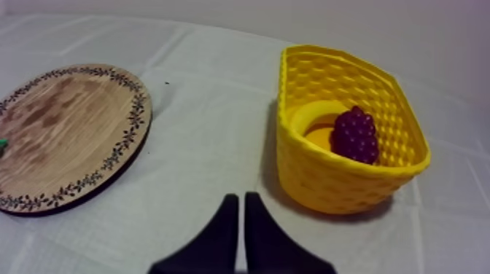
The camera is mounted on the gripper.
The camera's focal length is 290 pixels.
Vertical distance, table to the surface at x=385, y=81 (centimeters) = 9.0
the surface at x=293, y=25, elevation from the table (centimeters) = 3.7
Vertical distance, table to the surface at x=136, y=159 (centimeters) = 0.0
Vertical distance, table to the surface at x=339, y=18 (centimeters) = 8.3
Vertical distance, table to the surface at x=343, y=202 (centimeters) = 3.8
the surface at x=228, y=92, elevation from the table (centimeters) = 0.0
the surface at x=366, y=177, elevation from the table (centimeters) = 9.0
